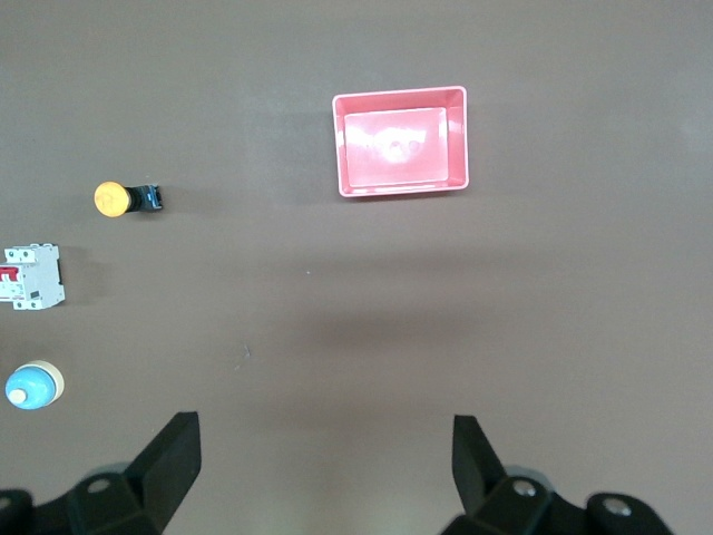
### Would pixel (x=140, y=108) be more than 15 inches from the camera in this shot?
yes

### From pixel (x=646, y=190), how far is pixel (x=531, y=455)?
about 15.5 inches

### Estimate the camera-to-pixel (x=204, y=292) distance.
about 22.6 inches

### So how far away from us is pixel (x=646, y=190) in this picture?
about 21.5 inches

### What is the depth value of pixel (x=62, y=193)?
about 21.7 inches

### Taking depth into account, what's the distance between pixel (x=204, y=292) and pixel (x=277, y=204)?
about 6.1 inches

